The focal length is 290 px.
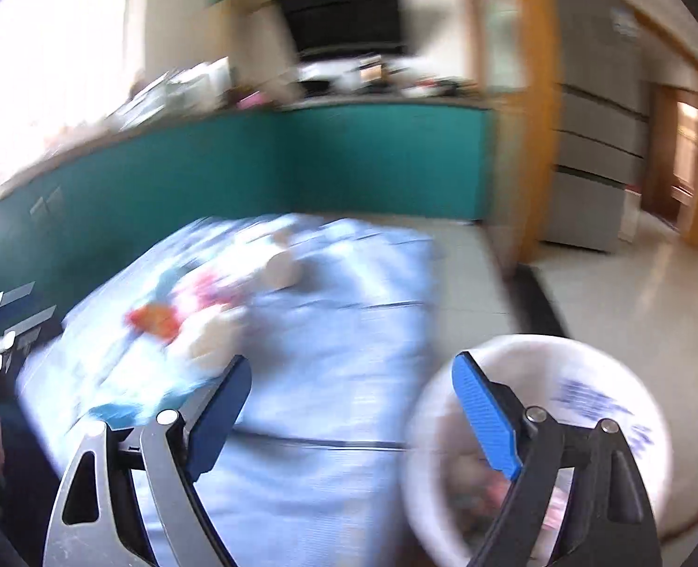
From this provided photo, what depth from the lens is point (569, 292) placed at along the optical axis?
3.564 ft

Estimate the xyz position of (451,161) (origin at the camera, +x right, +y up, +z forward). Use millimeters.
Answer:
(596, 712, 1496)

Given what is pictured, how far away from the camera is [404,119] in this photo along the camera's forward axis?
56.01 inches

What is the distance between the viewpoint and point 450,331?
968mm

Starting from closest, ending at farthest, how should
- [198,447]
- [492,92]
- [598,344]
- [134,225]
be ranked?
1. [198,447]
2. [134,225]
3. [598,344]
4. [492,92]

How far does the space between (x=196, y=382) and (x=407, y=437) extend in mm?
186

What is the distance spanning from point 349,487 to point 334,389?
0.09m

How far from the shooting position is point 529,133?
2.731ft

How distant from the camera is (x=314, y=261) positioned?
409mm

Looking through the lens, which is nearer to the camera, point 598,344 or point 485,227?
point 598,344

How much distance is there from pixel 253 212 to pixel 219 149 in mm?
439

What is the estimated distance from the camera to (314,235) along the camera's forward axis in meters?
0.48

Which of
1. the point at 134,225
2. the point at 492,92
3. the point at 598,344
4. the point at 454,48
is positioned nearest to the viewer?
the point at 134,225

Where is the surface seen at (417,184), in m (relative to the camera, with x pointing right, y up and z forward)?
(0.410, 0.596, 1.624)

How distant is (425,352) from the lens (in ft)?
0.86

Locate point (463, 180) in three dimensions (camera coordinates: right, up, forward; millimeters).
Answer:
(681, 610, 1542)

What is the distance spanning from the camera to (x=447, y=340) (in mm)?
933

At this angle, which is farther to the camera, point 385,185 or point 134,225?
point 385,185

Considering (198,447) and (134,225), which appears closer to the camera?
(198,447)

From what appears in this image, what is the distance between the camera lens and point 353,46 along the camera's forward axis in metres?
1.51

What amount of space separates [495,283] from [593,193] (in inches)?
37.01

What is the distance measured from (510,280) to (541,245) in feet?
1.90

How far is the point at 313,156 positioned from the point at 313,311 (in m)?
1.58
